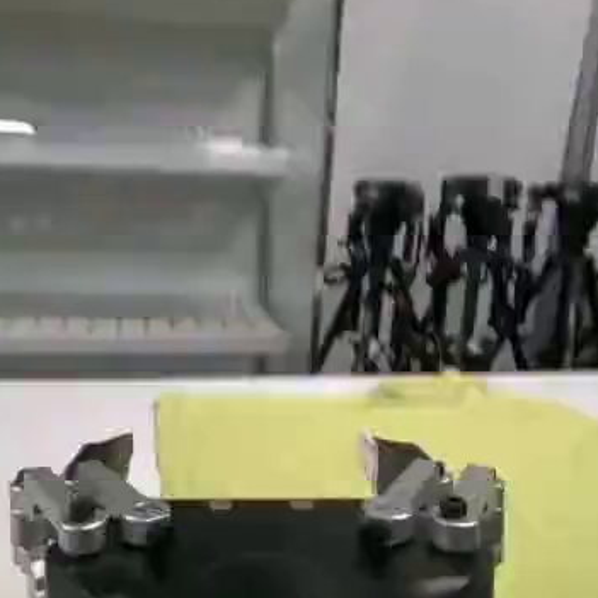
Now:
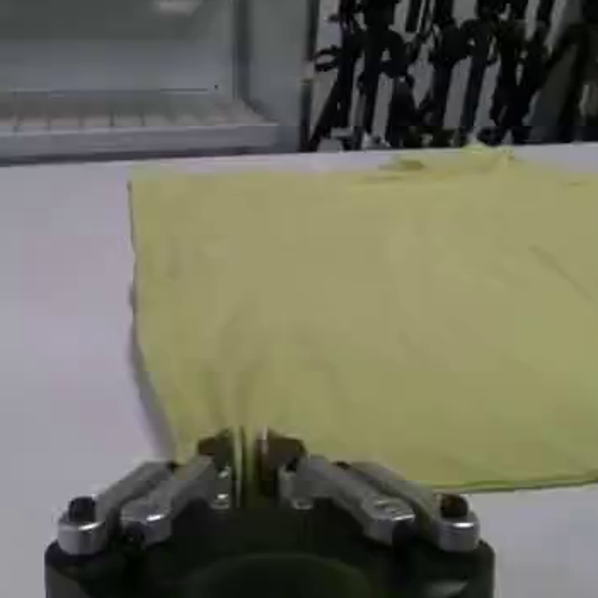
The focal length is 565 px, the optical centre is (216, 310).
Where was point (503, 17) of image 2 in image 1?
[490, 247]
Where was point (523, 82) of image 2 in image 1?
[516, 298]
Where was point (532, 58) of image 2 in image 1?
[522, 279]
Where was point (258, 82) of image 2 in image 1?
[275, 291]
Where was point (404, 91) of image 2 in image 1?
[406, 305]
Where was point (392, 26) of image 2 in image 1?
[392, 252]
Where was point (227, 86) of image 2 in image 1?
[248, 293]
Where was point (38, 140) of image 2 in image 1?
[81, 341]
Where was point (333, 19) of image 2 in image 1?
[341, 244]
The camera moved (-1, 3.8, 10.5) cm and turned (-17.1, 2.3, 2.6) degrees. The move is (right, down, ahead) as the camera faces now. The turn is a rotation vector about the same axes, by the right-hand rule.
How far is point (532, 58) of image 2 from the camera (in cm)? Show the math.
Match in image 1: (522, 279)
Lens distortion: small
Without the rotation = (522, 279) rotated by (17.1, -2.3, -2.6) degrees = (507, 90)
Shift in y = 90 - 58 = 32 px
Pixels from centre = 90 - 310 = -220 px
Depth = (focal length * move down - pixels from centre * move ahead) / shift = (565 * 3.8 - (-220) * 10.5) / 32 = (2147 - (-2310)) / 32 = 4457 / 32 = 139.3 cm
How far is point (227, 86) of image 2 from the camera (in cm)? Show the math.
Match in image 1: (248, 293)
Lens distortion: small
Without the rotation = (248, 293) rotated by (17.1, -2.3, -2.6) degrees = (221, 117)
Shift in y = 117 - 86 = 31 px
Pixels from centre = 117 - 310 = -193 px
Depth = (focal length * move down - pixels from centre * move ahead) / shift = (565 * 3.8 - (-193) * 10.5) / 31 = (2147 - (-2026.5)) / 31 = 4173.5 / 31 = 134.6 cm
